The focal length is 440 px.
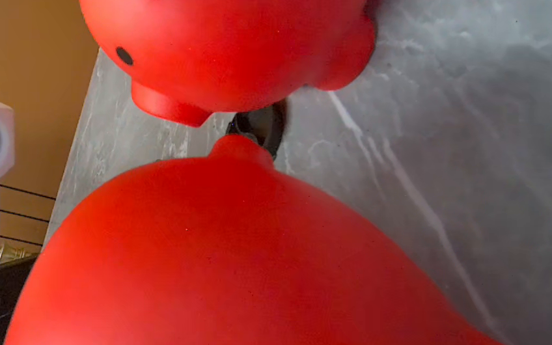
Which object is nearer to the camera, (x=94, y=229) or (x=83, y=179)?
(x=94, y=229)

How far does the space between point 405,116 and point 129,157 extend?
242mm

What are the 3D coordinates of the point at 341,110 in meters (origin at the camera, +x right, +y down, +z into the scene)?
(0.021, -0.021, 0.176)

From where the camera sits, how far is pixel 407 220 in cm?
14.3

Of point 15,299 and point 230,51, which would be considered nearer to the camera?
point 230,51

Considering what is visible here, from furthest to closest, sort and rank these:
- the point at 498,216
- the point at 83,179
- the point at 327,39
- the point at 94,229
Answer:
the point at 83,179 > the point at 327,39 > the point at 498,216 > the point at 94,229

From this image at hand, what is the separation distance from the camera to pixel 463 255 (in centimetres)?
13.0

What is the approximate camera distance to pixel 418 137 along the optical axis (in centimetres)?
14.9

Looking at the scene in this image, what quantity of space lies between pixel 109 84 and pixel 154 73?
34.3 centimetres

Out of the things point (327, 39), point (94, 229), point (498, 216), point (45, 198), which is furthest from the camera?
point (45, 198)

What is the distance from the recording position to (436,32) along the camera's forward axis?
0.15m

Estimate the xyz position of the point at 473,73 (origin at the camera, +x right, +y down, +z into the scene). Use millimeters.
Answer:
(50, -25, 142)

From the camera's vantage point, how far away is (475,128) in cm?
13.7

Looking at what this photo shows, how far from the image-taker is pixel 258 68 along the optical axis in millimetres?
143

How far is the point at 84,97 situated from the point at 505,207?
1.854ft

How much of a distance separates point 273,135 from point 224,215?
11.9 cm

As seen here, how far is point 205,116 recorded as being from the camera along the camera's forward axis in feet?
0.54

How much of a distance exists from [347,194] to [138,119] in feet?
0.77

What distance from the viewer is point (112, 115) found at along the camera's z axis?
1.339ft

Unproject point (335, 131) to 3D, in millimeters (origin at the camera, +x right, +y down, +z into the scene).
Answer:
(19, -14, 175)

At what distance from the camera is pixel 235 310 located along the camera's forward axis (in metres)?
0.07

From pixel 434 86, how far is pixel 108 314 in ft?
0.39

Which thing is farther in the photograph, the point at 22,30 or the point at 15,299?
the point at 22,30
